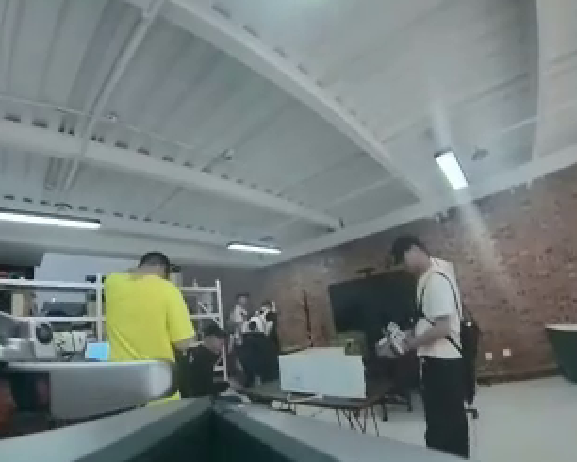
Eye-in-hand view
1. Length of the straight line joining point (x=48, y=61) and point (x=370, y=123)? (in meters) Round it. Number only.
2.7
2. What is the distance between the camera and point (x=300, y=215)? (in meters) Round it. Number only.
4.4
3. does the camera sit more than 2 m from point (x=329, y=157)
Yes.
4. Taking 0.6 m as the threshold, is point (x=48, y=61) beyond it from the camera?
Yes.
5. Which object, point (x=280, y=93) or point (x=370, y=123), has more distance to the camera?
point (x=370, y=123)
